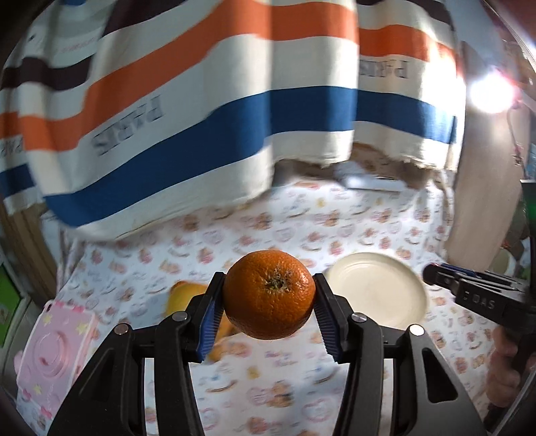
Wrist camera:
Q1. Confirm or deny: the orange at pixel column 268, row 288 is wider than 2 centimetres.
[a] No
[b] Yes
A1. b

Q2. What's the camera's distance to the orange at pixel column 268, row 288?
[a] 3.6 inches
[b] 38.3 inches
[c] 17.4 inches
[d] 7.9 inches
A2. a

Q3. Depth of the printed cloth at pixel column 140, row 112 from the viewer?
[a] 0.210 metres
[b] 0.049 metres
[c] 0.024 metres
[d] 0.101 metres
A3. a

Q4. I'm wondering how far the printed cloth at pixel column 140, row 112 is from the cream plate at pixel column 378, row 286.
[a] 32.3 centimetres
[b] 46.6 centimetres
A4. b

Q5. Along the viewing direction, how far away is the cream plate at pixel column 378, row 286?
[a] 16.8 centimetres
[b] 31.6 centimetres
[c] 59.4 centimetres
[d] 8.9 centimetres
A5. b

